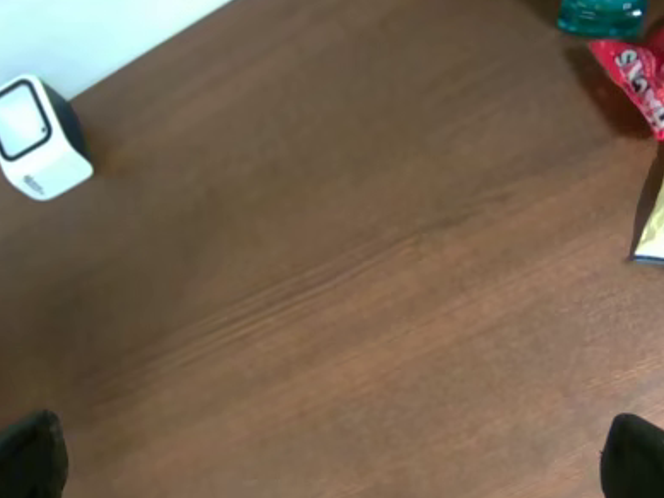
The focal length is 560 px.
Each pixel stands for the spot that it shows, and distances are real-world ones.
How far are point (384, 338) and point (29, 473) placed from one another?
1.471 ft

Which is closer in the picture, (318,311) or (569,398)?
(569,398)

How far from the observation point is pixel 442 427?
1.580 feet

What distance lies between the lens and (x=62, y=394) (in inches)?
23.77

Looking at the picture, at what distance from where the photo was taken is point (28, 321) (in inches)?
25.56

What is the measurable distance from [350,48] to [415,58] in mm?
80

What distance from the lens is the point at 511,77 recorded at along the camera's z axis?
0.566m

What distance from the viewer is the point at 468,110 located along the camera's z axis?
0.569 metres

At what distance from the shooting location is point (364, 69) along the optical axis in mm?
623

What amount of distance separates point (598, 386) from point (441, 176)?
0.778ft

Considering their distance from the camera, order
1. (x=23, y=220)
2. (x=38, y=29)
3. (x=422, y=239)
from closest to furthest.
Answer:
(x=422, y=239) < (x=38, y=29) < (x=23, y=220)

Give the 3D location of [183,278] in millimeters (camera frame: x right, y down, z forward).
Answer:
(-162, 32, 604)

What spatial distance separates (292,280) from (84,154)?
321 millimetres

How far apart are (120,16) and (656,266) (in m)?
0.655

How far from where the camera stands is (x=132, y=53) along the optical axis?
735 millimetres

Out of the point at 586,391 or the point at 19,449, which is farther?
the point at 586,391

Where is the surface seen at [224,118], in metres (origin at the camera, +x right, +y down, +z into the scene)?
(-0.128, -0.156, 0.659)

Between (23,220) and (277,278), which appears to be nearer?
(277,278)

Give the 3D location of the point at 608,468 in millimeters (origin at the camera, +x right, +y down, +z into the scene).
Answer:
(47, 38, 95)

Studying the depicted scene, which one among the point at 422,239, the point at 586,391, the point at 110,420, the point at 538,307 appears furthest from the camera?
the point at 110,420

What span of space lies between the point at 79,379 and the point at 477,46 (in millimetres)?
562

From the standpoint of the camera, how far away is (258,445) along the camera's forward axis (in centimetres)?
52.3

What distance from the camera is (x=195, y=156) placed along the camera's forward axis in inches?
25.71
